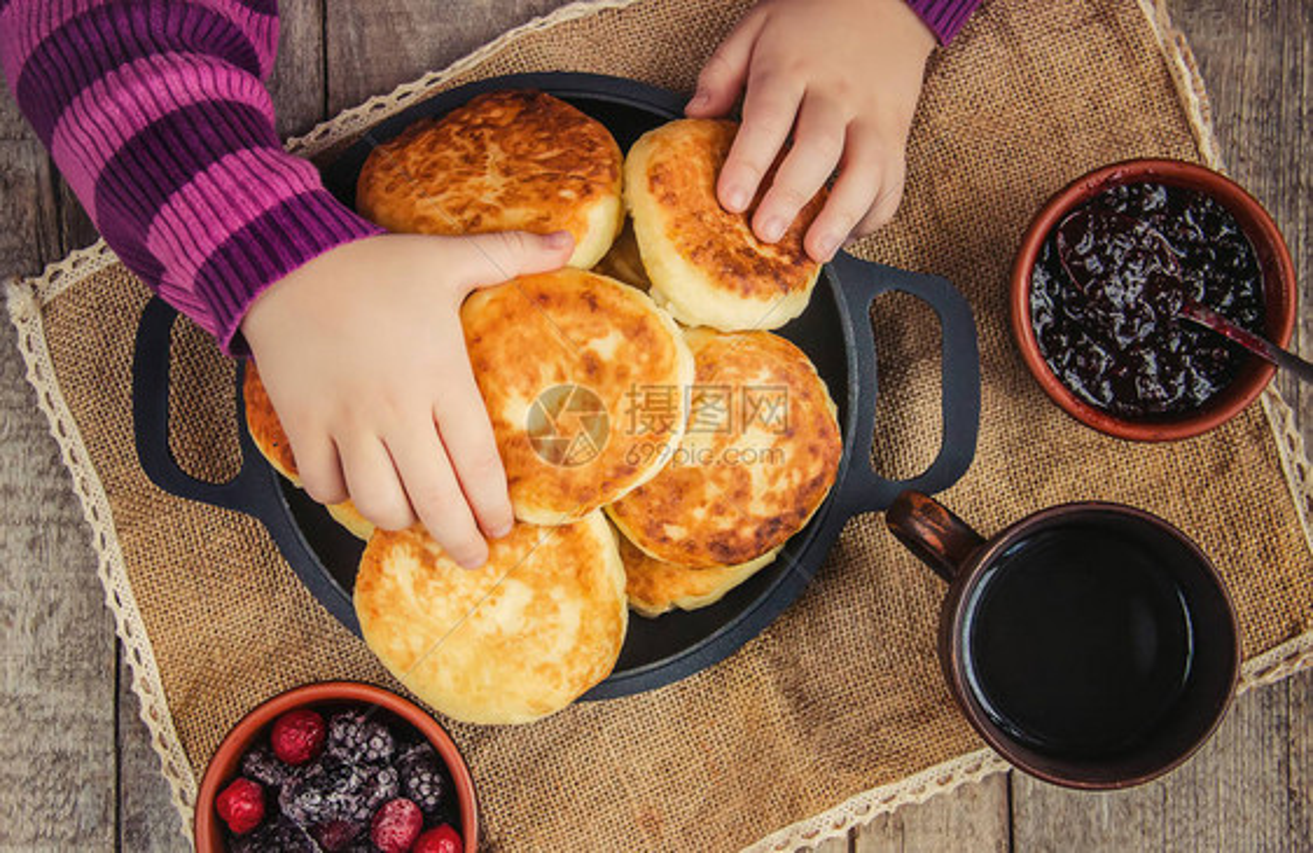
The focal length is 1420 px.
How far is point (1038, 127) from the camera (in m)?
0.508
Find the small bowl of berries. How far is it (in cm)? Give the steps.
Position in the image: (1148, 297)
Edges: (1066, 410), (1234, 183)
Size in the image = √((1234 − 1066)² + (410 − 183)²) = 282 px
Actual size ≈ 9.2 cm
Depth = focal length × actual size / size in the image = 1420 × 9.2 / 282 = 46.3 cm
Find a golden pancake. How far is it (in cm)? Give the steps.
Position in the image: (496, 618)
Edges: (360, 622), (627, 615)
Size in the image = √((627 − 360)² + (622 − 615)²) = 267 px
Actual size ≈ 8.0 cm
Depth = focal length × actual size / size in the image = 1420 × 8.0 / 267 = 42.5 cm
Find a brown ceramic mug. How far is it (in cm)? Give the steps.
Position in the image: (1078, 636)
Edges: (886, 515), (1213, 725)
Size in the image = √((1213 − 886)² + (725 − 515)²) = 389 px
Actual size ≈ 12.2 cm
Depth = focal length × actual size / size in the image = 1420 × 12.2 / 389 = 44.5 cm
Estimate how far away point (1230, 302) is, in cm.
46.4
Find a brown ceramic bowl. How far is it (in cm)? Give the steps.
Position in the image: (316, 699)
Edges: (211, 760), (454, 744)
Size in the image = √((454 − 211)² + (760 − 744)²) = 244 px
Actual size ≈ 7.9 cm
Depth = focal length × actual size / size in the image = 1420 × 7.9 / 244 = 46.0 cm
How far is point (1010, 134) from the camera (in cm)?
50.8
